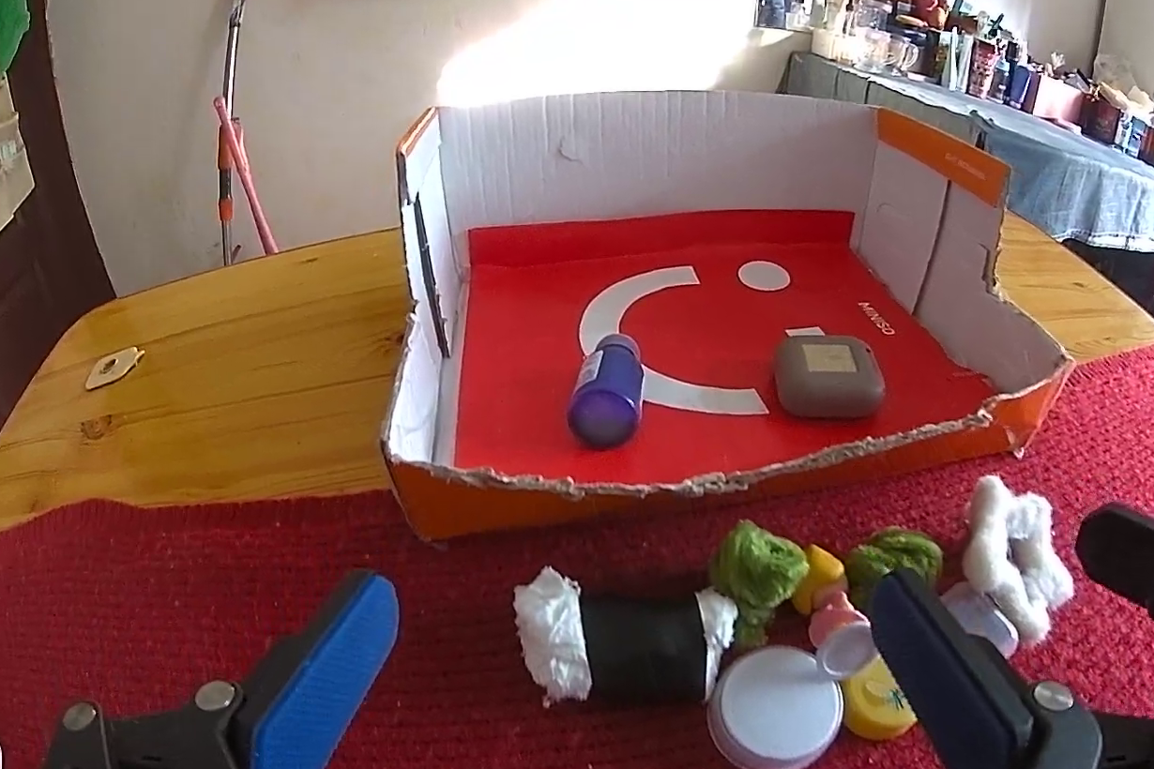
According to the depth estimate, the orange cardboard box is 11.3 inches from the camera.
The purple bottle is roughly 1.0 inches across.
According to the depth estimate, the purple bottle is 8.3 inches from the camera.
